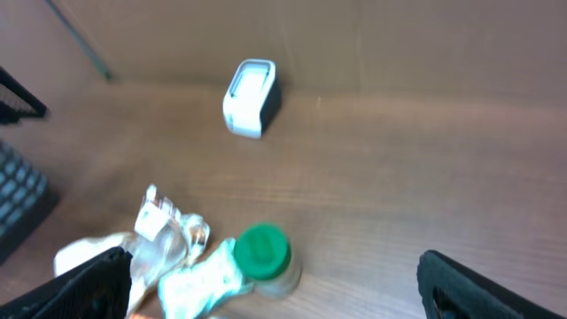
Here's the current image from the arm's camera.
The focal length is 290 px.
Horizontally, the gripper falls on this side of the white label near (x=152, y=220) in the photo: right
Direction to move the gripper sideways, away from the green cap near (x=262, y=251): right.
